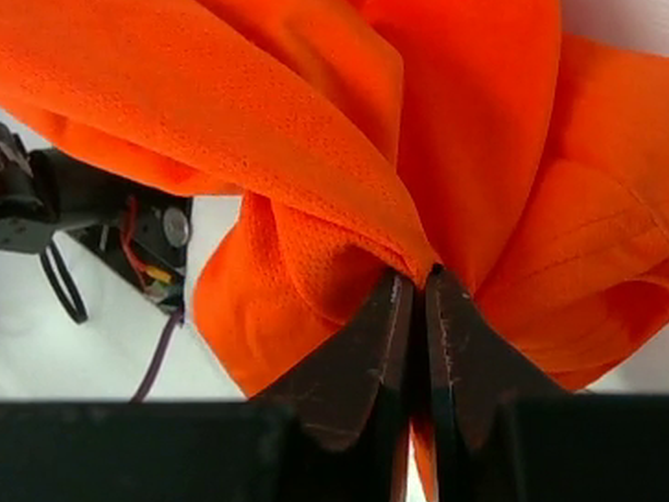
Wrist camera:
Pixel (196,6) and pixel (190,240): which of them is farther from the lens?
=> Pixel (190,240).
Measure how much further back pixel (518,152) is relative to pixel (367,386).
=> Approximately 152 millimetres.
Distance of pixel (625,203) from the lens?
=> Approximately 230 millimetres.
